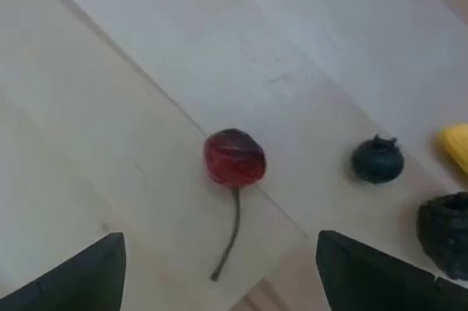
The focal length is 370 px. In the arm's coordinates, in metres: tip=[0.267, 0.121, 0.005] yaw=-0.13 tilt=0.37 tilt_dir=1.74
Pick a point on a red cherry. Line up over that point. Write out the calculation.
Red cherry: pixel (234, 158)
Going straight down, the gripper lands at: (224, 234)
Gap right in the image: about 0.003 m
Gap up in the image: about 0.025 m
Image right, in the arm's axes = (cos(yaw), sin(yaw)) = (cos(-0.13), sin(-0.13)) = (0.992, -0.130)
Image up, in the arm's axes = (-sin(yaw), cos(yaw)) = (0.130, 0.992)
Move = gap right * image right + gap up * image up = 0.003 * (0.992, -0.130) + 0.025 * (0.130, 0.992) = (0.006, 0.024) m
New position = tip + move = (0.267, 0.121) + (0.006, 0.024) = (0.273, 0.145) m
Distance to move = sqrt(0.006^2 + 0.024^2) = 0.025 m
Lined up to begin with (within 0.02 m)? 0.025 >= 0.02, so no
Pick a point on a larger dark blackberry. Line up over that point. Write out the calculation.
Larger dark blackberry: pixel (462, 233)
Going straight down, the gripper lands at: (224, 234)
Gap right in the image: about 0.069 m
Gap up in the image: about 0.003 m
Image right, in the arm's axes = (cos(yaw), sin(yaw)) = (cos(-0.13), sin(-0.13)) = (0.992, -0.130)
Image up, in the arm's axes = (-sin(yaw), cos(yaw)) = (0.130, 0.992)
Move = gap right * image right + gap up * image up = 0.069 * (0.992, -0.130) + 0.003 * (0.130, 0.992) = (0.069, -0.006) m
New position = tip + move = (0.267, 0.121) + (0.069, -0.006) = (0.336, 0.115) m
Distance to move = sqrt(0.069^2 + (-0.006)^2) = 0.069 m
Lined up to begin with (within 0.02 m)? 0.069 >= 0.02, so no
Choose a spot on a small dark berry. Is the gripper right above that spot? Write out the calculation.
Small dark berry: pixel (378, 160)
Going straight down, the gripper lands at: (224, 234)
Gap right in the image: about 0.048 m
Gap up in the image: about 0.024 m
Image right, in the arm's axes = (cos(yaw), sin(yaw)) = (cos(-0.13), sin(-0.13)) = (0.992, -0.130)
Image up, in the arm's axes = (-sin(yaw), cos(yaw)) = (0.130, 0.992)
Move = gap right * image right + gap up * image up = 0.048 * (0.992, -0.130) + 0.024 * (0.130, 0.992) = (0.051, 0.018) m
New position = tip + move = (0.267, 0.121) + (0.051, 0.018) = (0.318, 0.139) m
Distance to move = sqrt(0.051^2 + 0.018^2) = 0.054 m
Lined up (within 0.02 m)? 0.054 >= 0.02, so no
